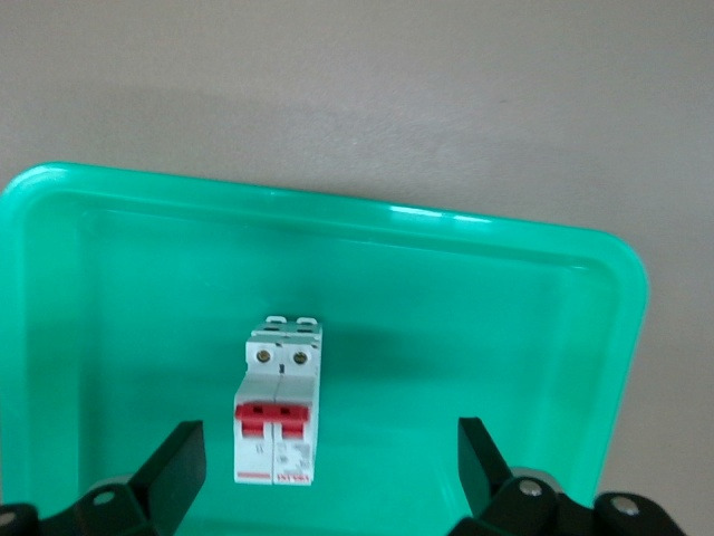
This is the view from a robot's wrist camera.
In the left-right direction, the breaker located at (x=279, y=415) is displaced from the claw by one inch to the left.
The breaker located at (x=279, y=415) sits seven inches from the camera.
